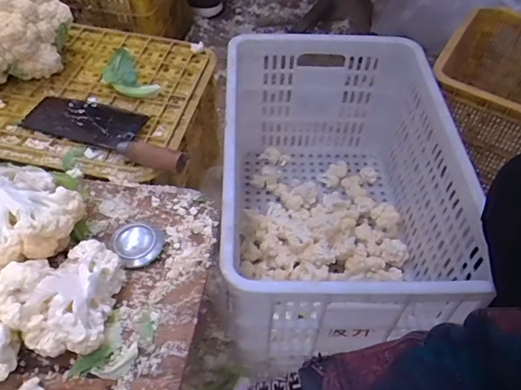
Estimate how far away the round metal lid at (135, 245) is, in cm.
56.0
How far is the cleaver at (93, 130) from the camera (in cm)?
67.5
